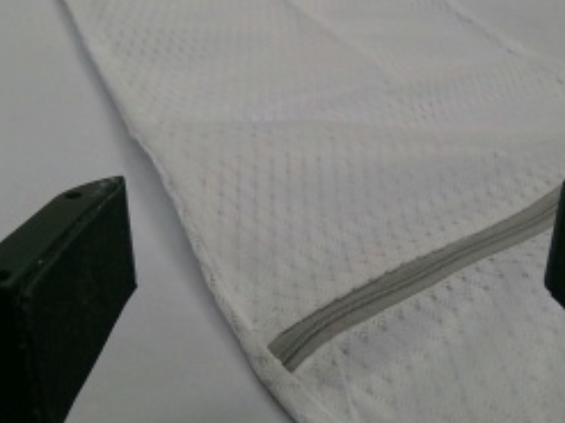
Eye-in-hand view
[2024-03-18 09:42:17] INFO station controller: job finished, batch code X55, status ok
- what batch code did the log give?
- the batch code in the log is X55.
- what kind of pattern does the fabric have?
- small diamond-like mesh pattern
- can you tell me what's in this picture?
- a white mesh fabric item with a grey zipper lies on a pale surface, with dark gripper jaws at the left and right edges.
- Tell me how far into the scene the bag near (355,113) sits, measured from the camera. No need to be exact.
- 26cm
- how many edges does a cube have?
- twelve
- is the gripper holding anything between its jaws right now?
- no, it doesn't look like it
